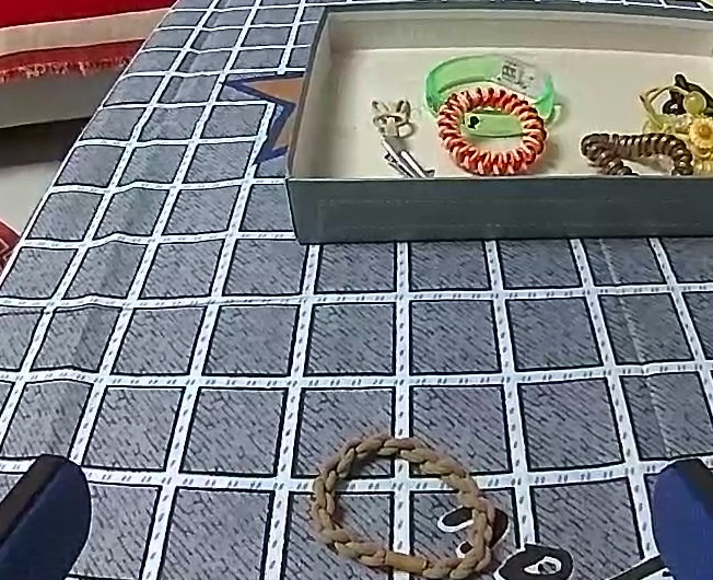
The camera is separated from the spot at pixel (x=383, y=367) by 253 mm.
The camera is separated from the spot at pixel (x=664, y=187) by 272 mm.
The camera is separated from the spot at pixel (x=117, y=356) by 265 mm.
The camera is separated from the spot at pixel (x=228, y=311) by 279 mm.
The camera is separated from the spot at pixel (x=548, y=245) by 295 mm.
